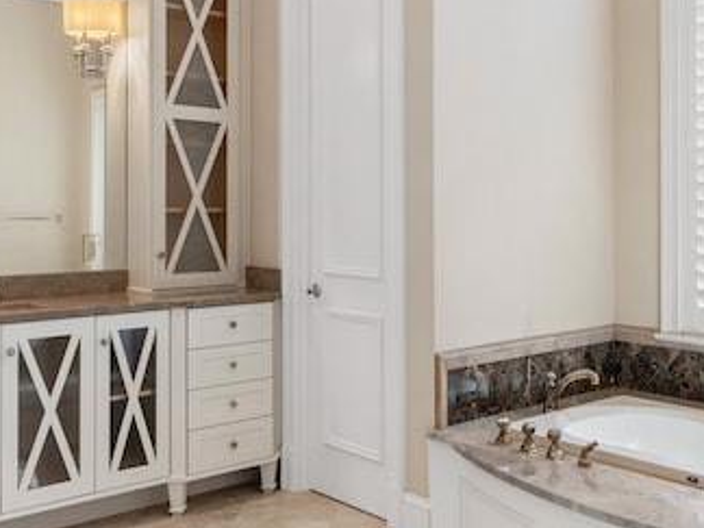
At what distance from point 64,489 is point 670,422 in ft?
7.34

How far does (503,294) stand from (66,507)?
185cm

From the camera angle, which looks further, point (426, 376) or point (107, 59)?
point (107, 59)

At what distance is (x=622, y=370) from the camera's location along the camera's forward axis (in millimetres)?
3595

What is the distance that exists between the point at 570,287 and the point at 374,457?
1.05 metres

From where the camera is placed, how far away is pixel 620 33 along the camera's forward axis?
11.7 feet

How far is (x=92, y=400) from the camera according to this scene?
328cm

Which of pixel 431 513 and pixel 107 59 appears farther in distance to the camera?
pixel 107 59

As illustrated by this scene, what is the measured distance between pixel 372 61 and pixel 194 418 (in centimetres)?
160

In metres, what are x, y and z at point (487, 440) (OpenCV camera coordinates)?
(0.46, 0.58, 2.85)

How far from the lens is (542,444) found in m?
2.74

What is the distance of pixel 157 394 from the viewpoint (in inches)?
135

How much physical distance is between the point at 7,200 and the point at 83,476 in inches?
44.7

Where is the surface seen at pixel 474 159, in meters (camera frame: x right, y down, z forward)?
(0.46, -0.39, 3.09)

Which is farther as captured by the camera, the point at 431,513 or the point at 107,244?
the point at 107,244

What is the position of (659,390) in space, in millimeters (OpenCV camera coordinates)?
(1263, 513, 3459)

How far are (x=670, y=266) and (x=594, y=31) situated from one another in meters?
1.04

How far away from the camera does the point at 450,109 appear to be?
300cm

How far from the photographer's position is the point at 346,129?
11.4ft

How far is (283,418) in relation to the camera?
3754mm

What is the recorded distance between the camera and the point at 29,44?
11.5ft
